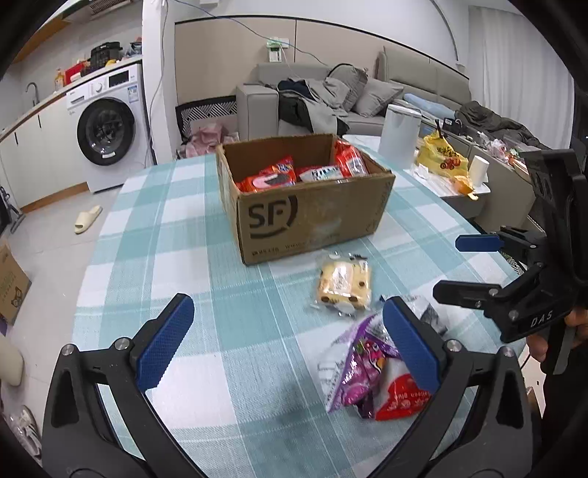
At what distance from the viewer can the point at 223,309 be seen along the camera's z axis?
0.273 metres

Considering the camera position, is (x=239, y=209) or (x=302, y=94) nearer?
(x=239, y=209)

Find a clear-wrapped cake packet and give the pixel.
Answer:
[343,285]

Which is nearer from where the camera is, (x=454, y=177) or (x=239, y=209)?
(x=239, y=209)

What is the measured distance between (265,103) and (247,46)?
1.143 m

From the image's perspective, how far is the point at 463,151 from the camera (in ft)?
3.647

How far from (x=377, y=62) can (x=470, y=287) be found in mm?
3151

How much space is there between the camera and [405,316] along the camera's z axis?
0.093 metres

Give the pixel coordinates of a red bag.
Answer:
(398, 398)

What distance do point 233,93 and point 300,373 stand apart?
2.404m

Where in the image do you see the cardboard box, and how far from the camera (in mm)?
[308,217], 307 mm

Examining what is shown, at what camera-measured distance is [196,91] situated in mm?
1830

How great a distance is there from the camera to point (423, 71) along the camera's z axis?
217.4cm

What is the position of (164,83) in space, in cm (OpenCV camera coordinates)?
(-89.9, -106.8, 120.5)

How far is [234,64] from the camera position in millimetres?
1762

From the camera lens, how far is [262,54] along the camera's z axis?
177.2 cm

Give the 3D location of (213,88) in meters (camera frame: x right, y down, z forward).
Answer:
(-0.744, -1.423, 1.864)

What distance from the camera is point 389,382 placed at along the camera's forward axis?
0.463 ft

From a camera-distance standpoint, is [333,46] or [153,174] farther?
[333,46]

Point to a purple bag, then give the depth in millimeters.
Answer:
(358,361), 159 millimeters

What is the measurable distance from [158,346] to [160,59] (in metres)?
1.751
